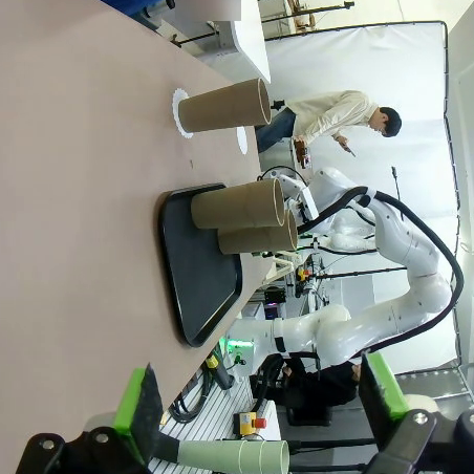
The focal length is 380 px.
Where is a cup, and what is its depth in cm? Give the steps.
Pixel: (240, 104)
Edge pixels: (222, 88), (225, 127)
Size in the image = √((225 - 222)² + (127 - 88)²) = 39 px
Physical size ≈ 7.0 cm
Distance from the camera = focal length · physical size / size in the image = 380 · 7.0 / 39 = 68.2 cm
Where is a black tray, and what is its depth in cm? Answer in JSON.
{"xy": [206, 277], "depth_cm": 71.3}
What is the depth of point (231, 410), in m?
1.13
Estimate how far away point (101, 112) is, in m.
0.43
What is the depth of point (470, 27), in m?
3.02
